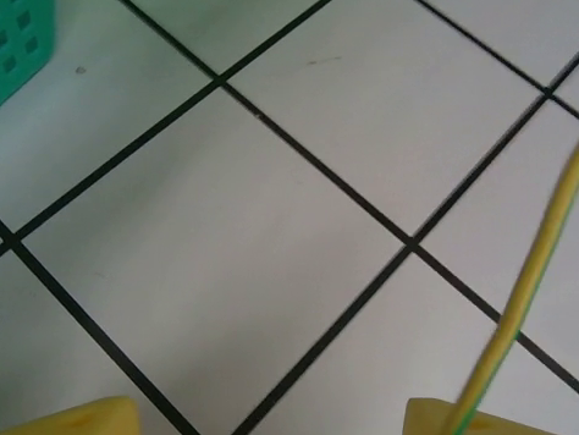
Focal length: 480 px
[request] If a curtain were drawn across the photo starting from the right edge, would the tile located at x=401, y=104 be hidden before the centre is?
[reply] Yes.
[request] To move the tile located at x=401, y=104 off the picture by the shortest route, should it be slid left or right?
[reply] Right.
